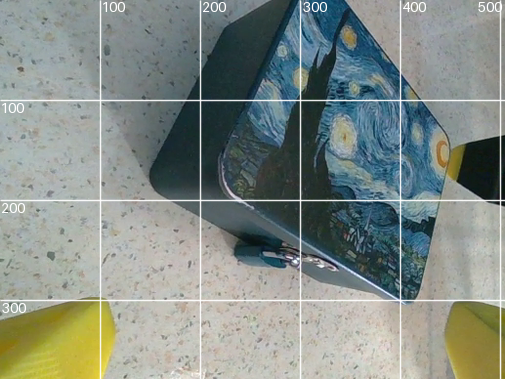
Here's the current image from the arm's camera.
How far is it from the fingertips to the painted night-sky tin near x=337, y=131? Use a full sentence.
The gap from the gripper tips to the painted night-sky tin near x=337, y=131 is around 124 millimeters.
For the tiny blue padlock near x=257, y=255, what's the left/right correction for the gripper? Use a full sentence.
In the left-right direction, the tiny blue padlock near x=257, y=255 is displaced from the claw by 13 millimeters left.
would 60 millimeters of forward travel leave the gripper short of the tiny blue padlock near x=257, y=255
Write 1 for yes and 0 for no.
1
